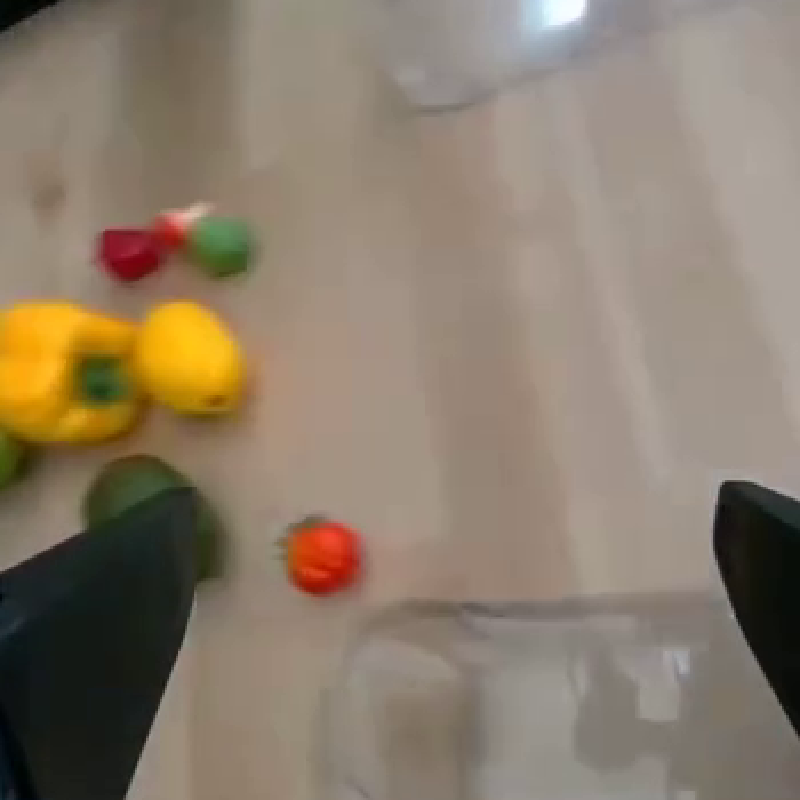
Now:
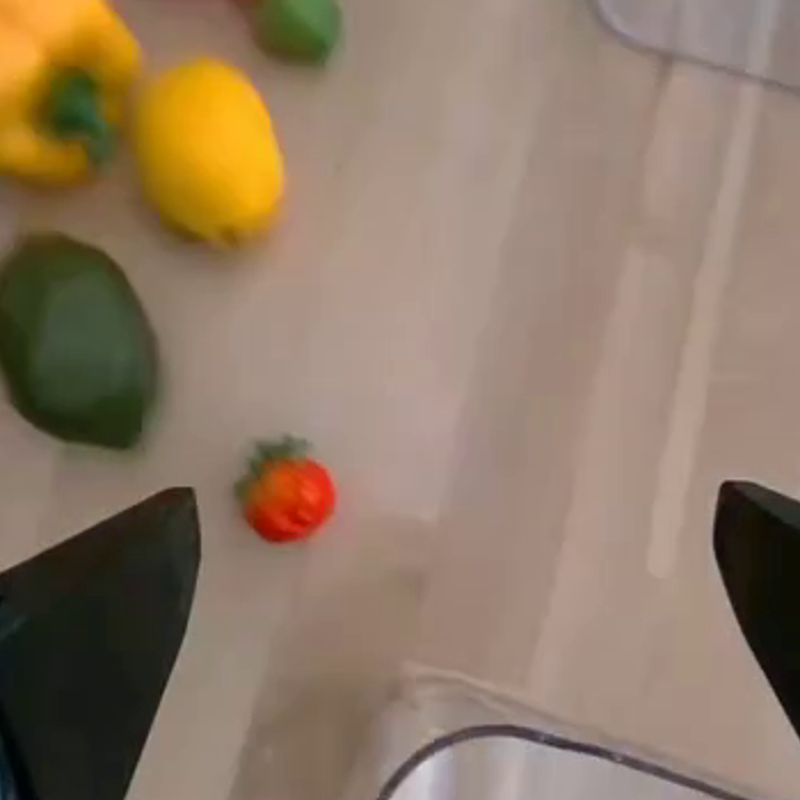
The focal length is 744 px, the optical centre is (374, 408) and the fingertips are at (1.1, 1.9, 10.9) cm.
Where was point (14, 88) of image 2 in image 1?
[56, 387]
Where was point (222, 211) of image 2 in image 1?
[203, 389]
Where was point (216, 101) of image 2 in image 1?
[169, 326]
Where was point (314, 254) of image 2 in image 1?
[288, 385]
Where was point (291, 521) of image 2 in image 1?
[326, 573]
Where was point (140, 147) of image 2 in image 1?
[143, 379]
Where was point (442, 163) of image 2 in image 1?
[350, 273]
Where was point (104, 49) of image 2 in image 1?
[100, 337]
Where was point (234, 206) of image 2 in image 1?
[209, 382]
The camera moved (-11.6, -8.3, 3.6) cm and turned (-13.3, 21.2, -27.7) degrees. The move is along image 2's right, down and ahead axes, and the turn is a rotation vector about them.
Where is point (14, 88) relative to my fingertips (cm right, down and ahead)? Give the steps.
In image 1: (56, 387)
Lens distortion: small
Corrected for the turn = (56, 387) rotated by (13.3, -21.2, 27.7) degrees = (-262, -100)
Shift in x = -262 - 14 = -276 px
Pixels from centre = -262 - 374 = -636 px
Depth = (focal length * move right - pixels from centre * move ahead) / shift = (744 * (-11.6) - (-636) * 3.6) / (-276) = (-8630.4 - (-2289.6)) / (-276) = -6340.8 / (-276) = 23.0 cm
Right of the camera = (x - centre x) * depth / focal length = (14 - 374) * 23.0 / 744 = -11.1 cm
Down from the camera = (y - centre y) * depth / focal length = (88 - 408) * 23.0 / 744 = -9.9 cm
Offset = (right, down, depth) - fingertips = (-11.1, -9.9, 23.0) - (1.1, 1.9, 10.9) = (-12.2, -11.8, 12.1) cm
Between the fingers? no
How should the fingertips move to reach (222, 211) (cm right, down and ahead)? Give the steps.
In image 1: (203, 389)
Lens distortion: small
Corrected for the turn = (203, 389) rotated by (13.3, -21.2, 27.7) degrees = (-53, 25)
Shift in x = -53 - 222 = -275 px
Pixels from centre = -53 - 374 = -427 px
Depth = (focal length * move right - pixels from centre * move ahead) / shift = (744 * (-11.6) - (-427) * 3.6) / (-275) = (-8630.4 - (-1537.2)) / (-275) = -7093.2 / (-275) = 25.8 cm
Right of the camera = (x - centre x) * depth / focal length = (222 - 374) * 25.8 / 744 = -5.3 cm
Down from the camera = (y - centre y) * depth / focal length = (211 - 408) * 25.8 / 744 = -6.8 cm
Offset = (right, down, depth) - fingertips = (-5.3, -6.8, 25.8) - (1.1, 1.9, 10.9) = (-6.4, -8.7, 14.9) cm
Between the fingers? no
